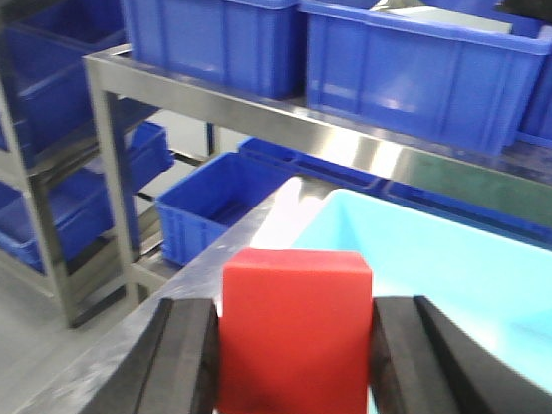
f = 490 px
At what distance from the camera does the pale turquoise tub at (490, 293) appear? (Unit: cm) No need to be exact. About 52 cm.
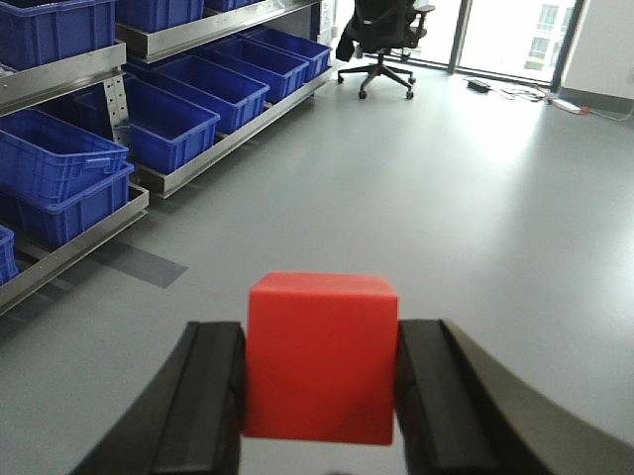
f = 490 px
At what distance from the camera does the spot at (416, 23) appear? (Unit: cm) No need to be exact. About 349 cm.
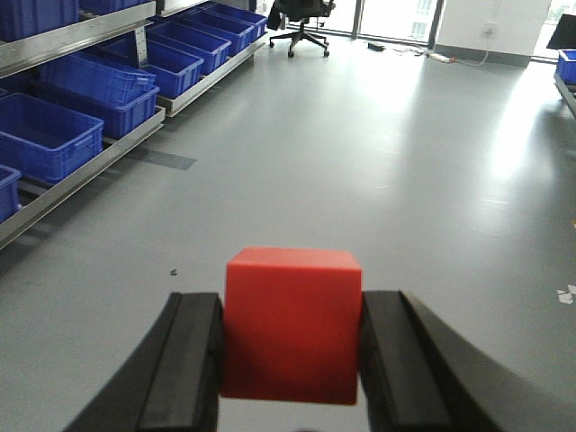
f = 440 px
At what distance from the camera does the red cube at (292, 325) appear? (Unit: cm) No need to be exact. About 11 cm.
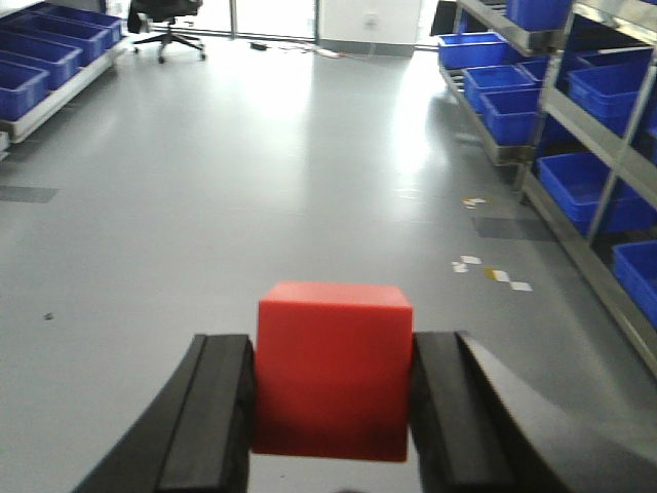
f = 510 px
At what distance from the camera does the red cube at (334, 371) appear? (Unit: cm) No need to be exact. About 10 cm.
